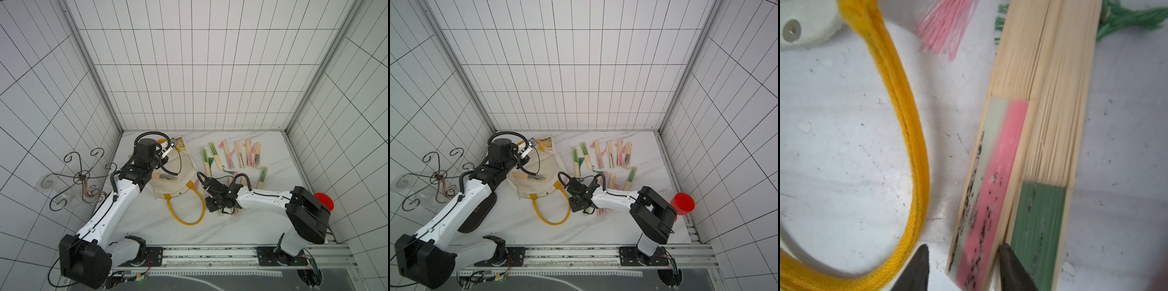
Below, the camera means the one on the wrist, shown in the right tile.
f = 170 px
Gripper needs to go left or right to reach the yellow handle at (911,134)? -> left
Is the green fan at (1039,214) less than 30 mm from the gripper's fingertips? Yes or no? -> no
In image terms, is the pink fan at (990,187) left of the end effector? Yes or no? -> no
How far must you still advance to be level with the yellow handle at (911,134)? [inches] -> 1.1 in
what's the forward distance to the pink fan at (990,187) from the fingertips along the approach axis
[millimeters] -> 12 mm
